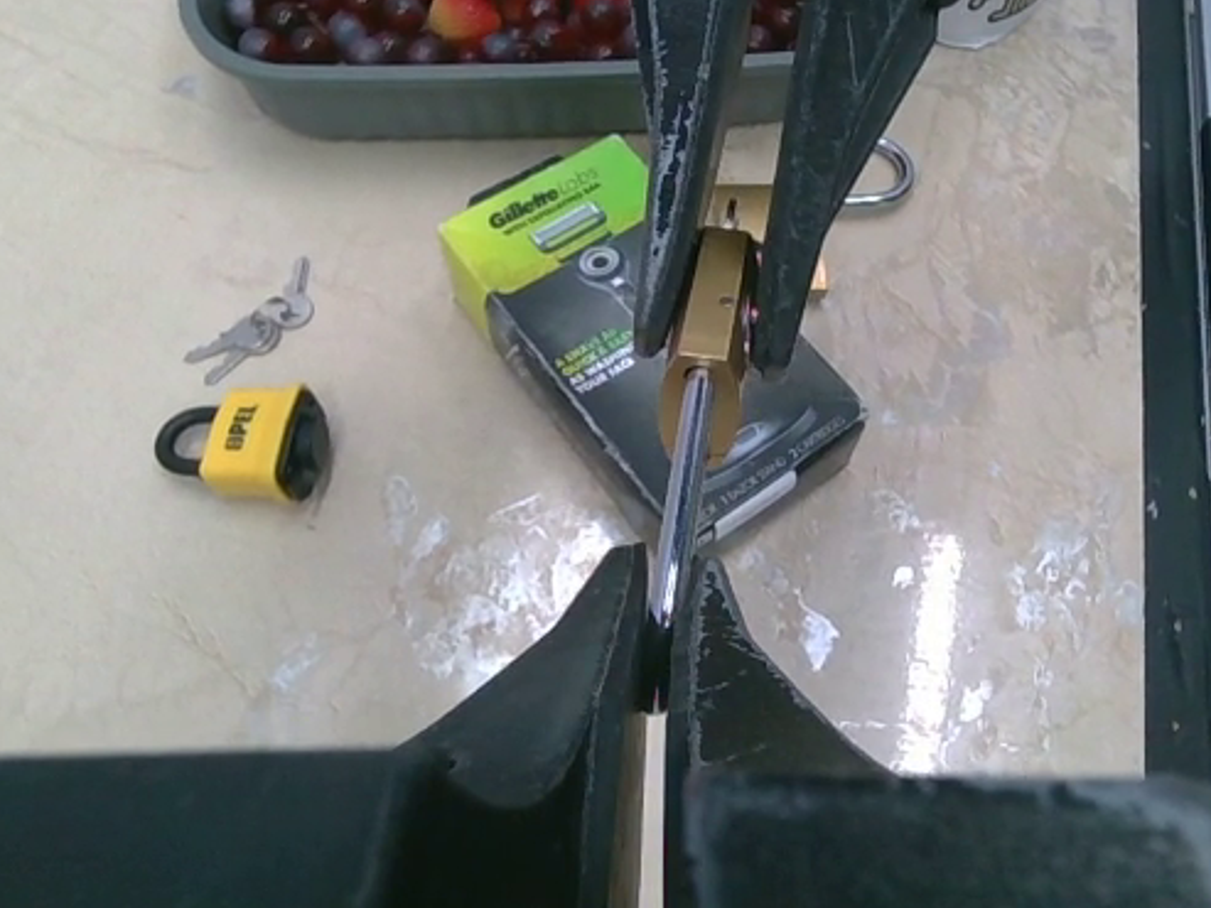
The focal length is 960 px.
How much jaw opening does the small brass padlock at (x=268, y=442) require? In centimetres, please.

4.5 centimetres.

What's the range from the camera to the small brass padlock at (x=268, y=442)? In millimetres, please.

389 millimetres.

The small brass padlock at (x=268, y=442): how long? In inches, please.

2.8 inches.

